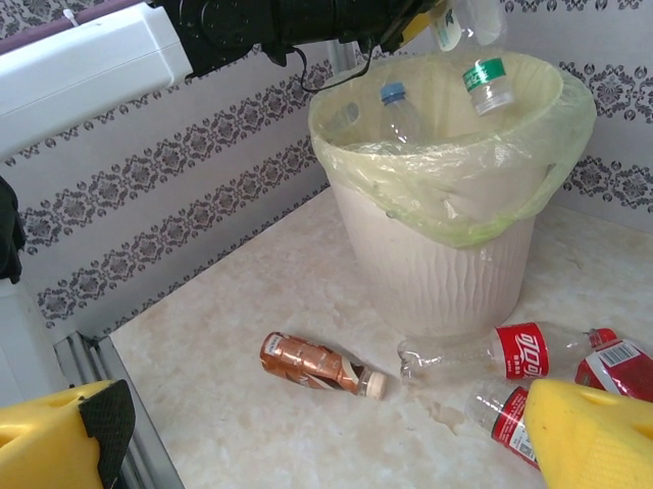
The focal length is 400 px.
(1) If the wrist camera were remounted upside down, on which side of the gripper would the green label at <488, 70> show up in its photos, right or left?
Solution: left
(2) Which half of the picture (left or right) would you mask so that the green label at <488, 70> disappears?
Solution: right
